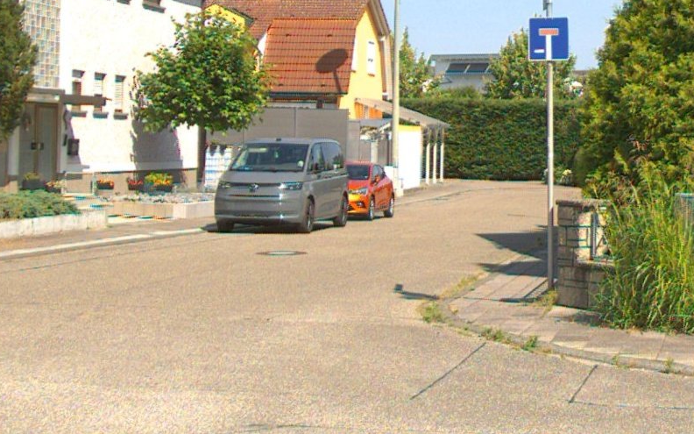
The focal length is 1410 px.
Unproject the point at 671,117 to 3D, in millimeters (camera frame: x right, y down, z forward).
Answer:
(3910, -1125, 16766)

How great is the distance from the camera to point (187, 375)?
390 inches

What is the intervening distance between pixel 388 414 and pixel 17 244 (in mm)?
16455

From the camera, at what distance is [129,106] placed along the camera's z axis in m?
37.0

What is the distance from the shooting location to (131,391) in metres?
9.26

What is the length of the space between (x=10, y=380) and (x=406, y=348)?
304 centimetres

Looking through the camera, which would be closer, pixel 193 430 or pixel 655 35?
pixel 193 430

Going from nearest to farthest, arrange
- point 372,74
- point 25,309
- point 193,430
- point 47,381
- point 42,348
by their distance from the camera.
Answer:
point 193,430
point 47,381
point 42,348
point 25,309
point 372,74

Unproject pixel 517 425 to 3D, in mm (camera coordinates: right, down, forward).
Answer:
(956, 1113, 7949)

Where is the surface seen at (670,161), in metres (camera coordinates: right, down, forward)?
(3.93, -0.63, 16.90)

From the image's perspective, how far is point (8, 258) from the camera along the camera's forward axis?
841 inches

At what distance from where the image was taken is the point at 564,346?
11227 millimetres

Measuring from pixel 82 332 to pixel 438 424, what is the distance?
4.76 m

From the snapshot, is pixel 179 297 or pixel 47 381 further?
pixel 179 297

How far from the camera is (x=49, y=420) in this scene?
8.31 metres

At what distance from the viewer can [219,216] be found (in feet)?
95.3

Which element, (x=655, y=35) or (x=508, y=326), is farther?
(x=655, y=35)

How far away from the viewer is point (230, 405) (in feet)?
28.5

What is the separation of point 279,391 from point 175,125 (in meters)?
27.7

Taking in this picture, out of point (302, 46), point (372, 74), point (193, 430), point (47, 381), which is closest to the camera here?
point (193, 430)

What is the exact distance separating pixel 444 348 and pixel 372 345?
59 centimetres

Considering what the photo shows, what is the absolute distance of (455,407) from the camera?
8.51m

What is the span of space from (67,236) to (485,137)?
51.9 metres
